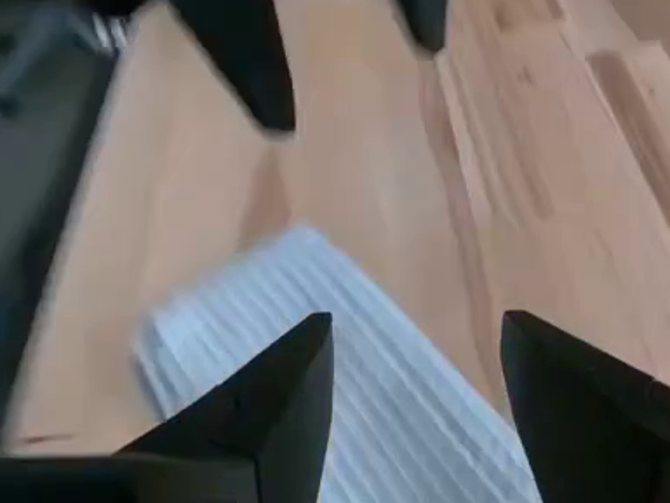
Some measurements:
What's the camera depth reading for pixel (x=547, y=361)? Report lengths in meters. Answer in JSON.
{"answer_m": 0.082}
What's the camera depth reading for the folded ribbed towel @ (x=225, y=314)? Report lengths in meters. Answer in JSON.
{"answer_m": 0.268}
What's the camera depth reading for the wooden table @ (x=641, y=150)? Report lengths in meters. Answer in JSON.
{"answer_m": 0.278}
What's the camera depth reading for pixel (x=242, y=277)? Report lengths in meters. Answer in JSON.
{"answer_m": 0.281}
